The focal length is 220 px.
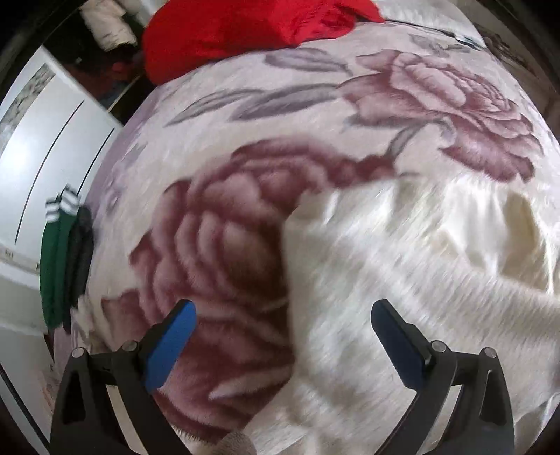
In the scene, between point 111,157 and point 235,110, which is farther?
point 111,157

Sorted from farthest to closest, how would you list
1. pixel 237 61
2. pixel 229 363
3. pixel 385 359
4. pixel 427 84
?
1. pixel 237 61
2. pixel 427 84
3. pixel 229 363
4. pixel 385 359

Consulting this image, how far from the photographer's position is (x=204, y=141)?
0.348 meters

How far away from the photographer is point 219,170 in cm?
30.3

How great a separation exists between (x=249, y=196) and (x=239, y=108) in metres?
0.230

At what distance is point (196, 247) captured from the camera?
0.859 feet

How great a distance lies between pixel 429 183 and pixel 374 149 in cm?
11.0

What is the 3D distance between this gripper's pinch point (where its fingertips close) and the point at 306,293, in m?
0.052

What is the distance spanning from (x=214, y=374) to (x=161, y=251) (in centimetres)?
18.7

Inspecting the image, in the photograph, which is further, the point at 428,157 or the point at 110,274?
the point at 110,274

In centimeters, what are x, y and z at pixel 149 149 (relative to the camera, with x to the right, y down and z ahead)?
(-31.5, -21.6, 41.3)

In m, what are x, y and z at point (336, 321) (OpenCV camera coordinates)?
(0.045, 0.067, 0.159)

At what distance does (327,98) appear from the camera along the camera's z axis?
321 millimetres

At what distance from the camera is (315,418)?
13.8 cm

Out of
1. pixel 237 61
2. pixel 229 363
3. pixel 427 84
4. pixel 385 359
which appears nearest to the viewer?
pixel 385 359

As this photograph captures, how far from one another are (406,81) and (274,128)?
315 millimetres

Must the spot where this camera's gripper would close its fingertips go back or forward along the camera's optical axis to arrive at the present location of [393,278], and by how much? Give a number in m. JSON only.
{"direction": "forward", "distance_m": 0.030}

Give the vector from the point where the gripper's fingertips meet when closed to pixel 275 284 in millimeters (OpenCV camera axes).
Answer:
(-4, 12, 86)

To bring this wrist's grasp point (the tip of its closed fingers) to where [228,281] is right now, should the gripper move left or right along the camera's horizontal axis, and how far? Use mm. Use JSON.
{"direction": "left", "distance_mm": 58}

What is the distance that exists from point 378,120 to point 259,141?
196 mm

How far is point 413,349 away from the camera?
0.064 m

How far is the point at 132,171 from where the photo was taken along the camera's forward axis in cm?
40.7

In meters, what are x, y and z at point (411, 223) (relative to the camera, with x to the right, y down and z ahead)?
(0.119, -0.013, 0.167)

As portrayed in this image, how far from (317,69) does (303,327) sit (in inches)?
20.11

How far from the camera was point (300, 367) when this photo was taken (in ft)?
0.534

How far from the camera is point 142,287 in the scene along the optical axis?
27.0 centimetres
